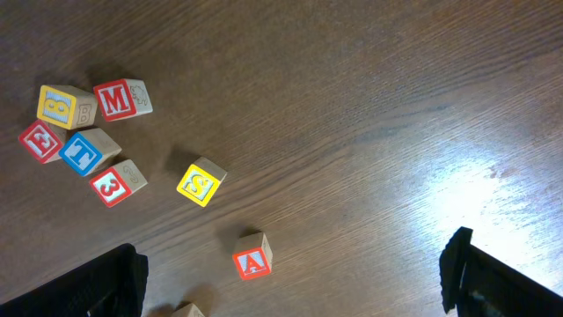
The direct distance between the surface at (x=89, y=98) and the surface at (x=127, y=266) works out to 0.233 m.
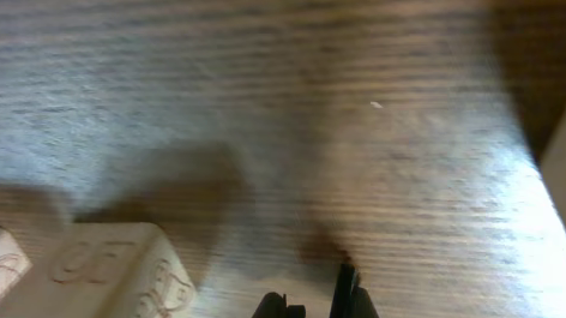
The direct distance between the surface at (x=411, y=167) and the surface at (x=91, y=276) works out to 0.072 m.
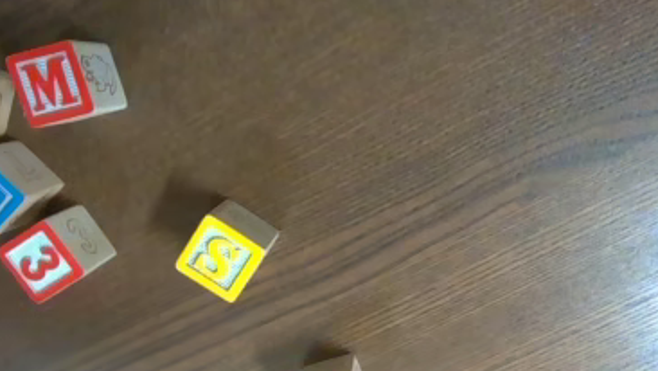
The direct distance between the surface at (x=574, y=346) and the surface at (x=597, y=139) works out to 0.105 m.
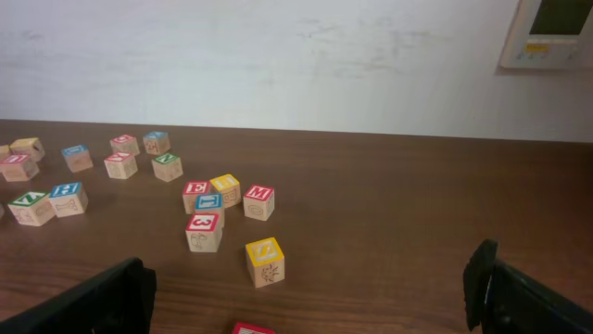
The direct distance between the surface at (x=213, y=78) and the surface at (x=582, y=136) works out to 0.747 m.
